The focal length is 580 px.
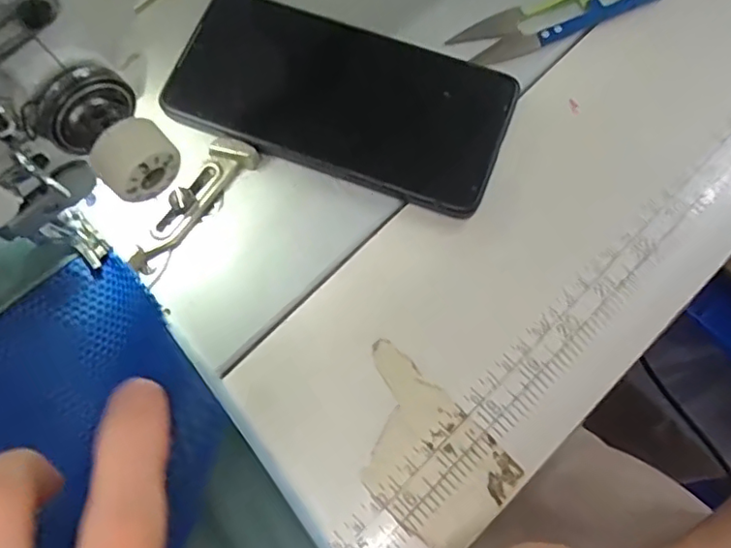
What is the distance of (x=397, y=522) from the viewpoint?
23.7 centimetres

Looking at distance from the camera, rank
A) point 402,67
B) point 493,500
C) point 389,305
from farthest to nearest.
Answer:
point 402,67 → point 389,305 → point 493,500

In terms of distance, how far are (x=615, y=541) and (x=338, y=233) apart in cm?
28.3

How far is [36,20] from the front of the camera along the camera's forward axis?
13.5 centimetres

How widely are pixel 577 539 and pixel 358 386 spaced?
0.228m

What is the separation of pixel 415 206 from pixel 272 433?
4.78 inches

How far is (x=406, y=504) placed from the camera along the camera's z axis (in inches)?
9.40

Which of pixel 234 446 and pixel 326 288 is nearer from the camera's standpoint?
pixel 234 446

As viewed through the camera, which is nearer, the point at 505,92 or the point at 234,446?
the point at 234,446

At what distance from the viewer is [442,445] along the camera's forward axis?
0.246 m

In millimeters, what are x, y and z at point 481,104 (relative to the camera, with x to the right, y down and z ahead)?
(56, -83, 285)

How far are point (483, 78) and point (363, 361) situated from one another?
0.486 ft

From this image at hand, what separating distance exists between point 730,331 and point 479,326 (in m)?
0.376

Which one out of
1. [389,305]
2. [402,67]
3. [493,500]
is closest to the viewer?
[493,500]

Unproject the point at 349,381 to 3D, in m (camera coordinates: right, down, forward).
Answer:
(-0.007, 0.048, 0.255)

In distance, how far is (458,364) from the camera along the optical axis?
257 millimetres

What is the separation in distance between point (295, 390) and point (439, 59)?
175 millimetres

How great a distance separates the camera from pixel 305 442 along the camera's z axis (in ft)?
0.810

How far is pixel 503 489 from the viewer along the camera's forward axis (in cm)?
24.0

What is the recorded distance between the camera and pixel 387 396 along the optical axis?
0.253 metres

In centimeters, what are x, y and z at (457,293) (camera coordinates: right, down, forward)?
(4.2, 0.9, 26.5)

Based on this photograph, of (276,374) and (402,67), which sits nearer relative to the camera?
(276,374)

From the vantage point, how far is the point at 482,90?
285 mm
